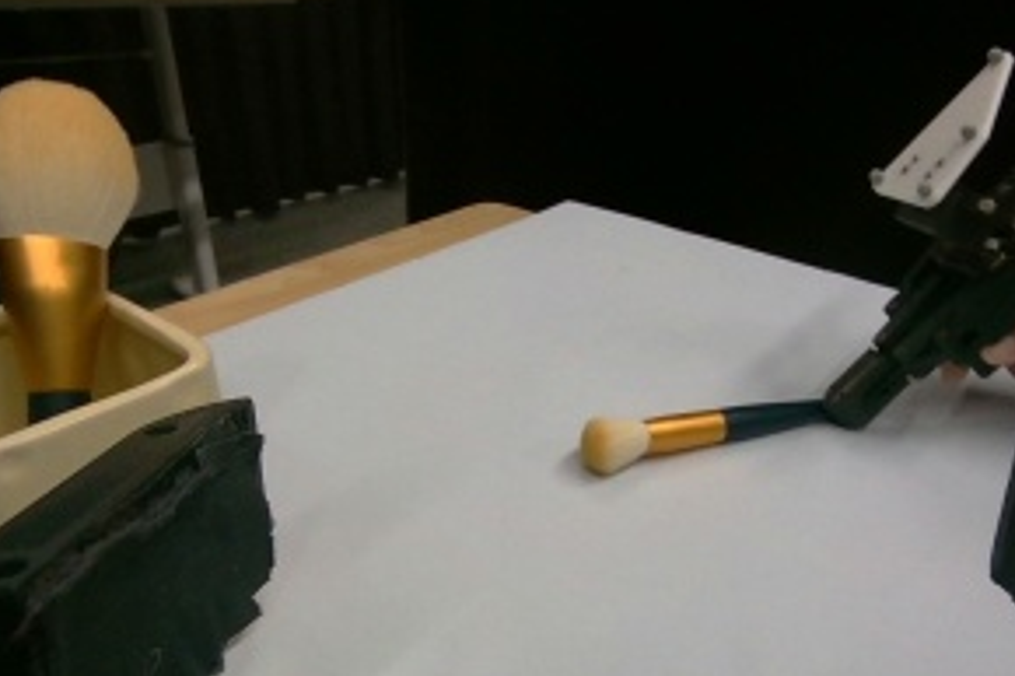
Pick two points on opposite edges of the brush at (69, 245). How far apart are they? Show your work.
Real size: about 8.1 cm
Edges: (24, 80), (97, 344)
Size in the image = sqrt((97 - 24)^2 + (344 - 80)^2) = 274 px
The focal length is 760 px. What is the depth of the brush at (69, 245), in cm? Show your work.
Depth = focal length * real size / size in the image = 760 * 8.1 / 274 = 22.5 cm
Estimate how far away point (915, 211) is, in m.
0.36
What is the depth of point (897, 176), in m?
0.37
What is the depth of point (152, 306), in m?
1.83
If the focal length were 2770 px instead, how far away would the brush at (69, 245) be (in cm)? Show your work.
Depth = focal length * real size / size in the image = 2770 * 8.1 / 274 = 81.9 cm
